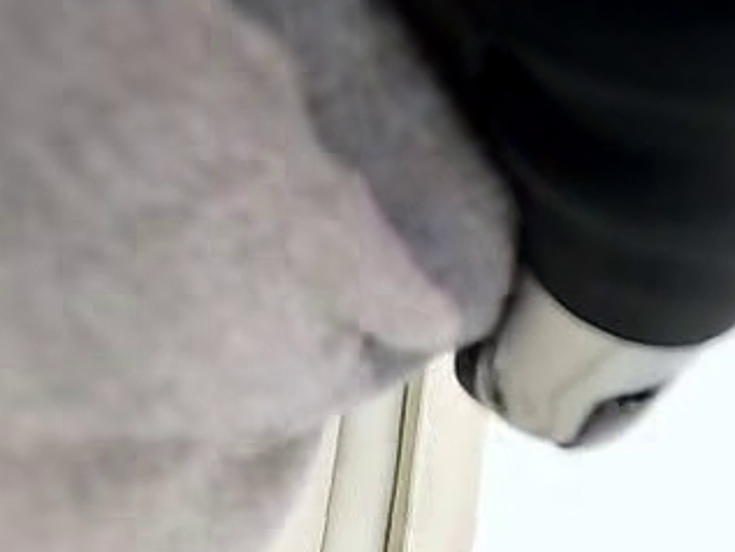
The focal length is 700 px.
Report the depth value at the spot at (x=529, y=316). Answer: 3.2 inches
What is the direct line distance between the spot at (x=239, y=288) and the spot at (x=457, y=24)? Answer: 1.4 inches
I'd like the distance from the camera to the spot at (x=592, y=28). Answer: 2.5 inches
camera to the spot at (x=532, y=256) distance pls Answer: 3.0 inches
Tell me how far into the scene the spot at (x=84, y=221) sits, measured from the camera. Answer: 2.4 inches
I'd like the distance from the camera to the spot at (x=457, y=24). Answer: 3.0 inches
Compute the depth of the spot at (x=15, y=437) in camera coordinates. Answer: 2.6 inches
